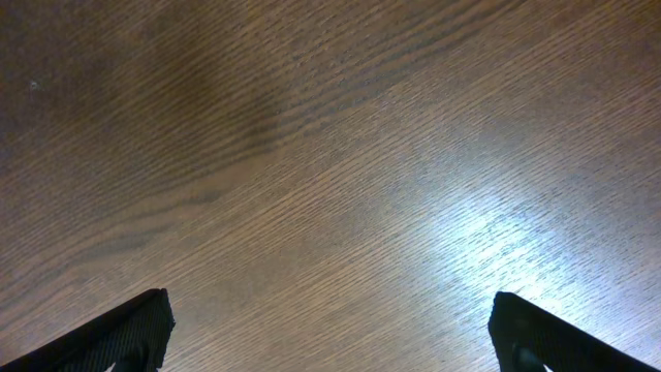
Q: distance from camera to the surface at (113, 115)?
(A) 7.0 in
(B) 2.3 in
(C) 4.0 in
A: (A)
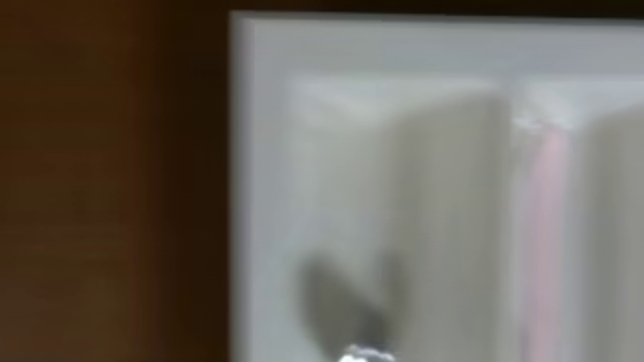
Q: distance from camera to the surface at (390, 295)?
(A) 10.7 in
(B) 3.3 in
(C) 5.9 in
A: (A)
